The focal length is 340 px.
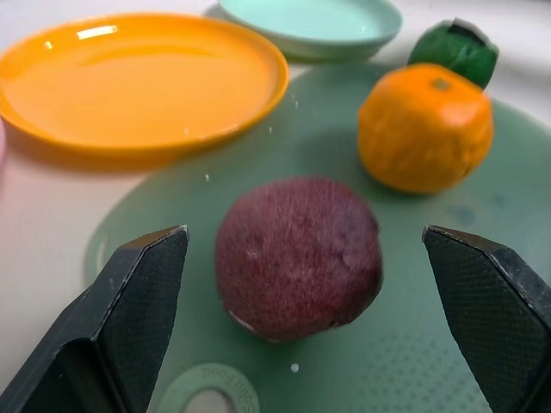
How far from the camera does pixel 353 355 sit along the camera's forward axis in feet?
0.426

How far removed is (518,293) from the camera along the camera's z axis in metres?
0.063

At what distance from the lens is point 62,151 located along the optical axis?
0.189 metres

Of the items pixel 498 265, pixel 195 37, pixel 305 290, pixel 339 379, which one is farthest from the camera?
pixel 195 37

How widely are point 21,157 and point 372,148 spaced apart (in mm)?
192

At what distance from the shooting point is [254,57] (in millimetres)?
276

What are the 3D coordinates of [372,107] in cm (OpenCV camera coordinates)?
(5.0, -5.1, 17.5)

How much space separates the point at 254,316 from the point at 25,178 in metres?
0.152

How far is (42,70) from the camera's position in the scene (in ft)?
0.782

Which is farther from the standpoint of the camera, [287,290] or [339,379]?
[339,379]

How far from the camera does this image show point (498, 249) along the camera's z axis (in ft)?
0.241

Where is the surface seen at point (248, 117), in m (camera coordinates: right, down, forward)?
(-0.018, -0.058, 0.220)

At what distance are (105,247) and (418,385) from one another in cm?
14.1

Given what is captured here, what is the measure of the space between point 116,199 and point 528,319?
17.2 centimetres

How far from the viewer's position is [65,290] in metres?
0.137

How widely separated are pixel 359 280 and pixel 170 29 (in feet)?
0.944

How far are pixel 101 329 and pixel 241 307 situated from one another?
5.7 cm

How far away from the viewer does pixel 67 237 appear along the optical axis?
154mm

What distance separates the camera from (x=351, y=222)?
4.38 inches

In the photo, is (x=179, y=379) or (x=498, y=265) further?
(x=179, y=379)

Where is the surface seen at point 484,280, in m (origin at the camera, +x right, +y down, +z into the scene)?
(0.045, 0.016, 0.073)

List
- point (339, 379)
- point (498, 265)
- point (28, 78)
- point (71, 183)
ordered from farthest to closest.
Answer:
point (28, 78) > point (71, 183) > point (339, 379) > point (498, 265)

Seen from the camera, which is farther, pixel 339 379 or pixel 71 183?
pixel 71 183
